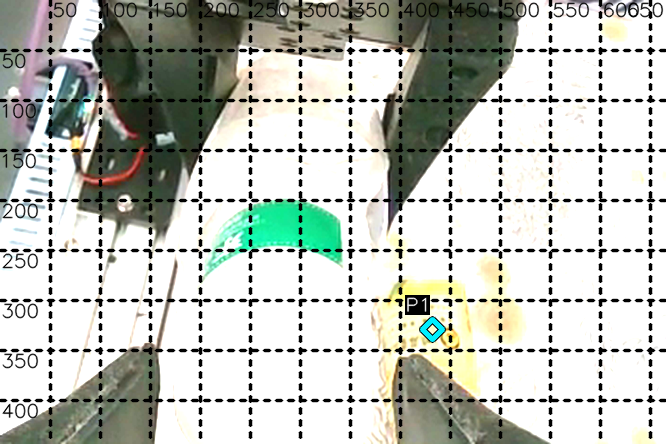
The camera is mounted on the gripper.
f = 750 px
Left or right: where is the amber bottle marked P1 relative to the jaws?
right

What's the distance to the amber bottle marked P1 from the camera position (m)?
0.506 meters

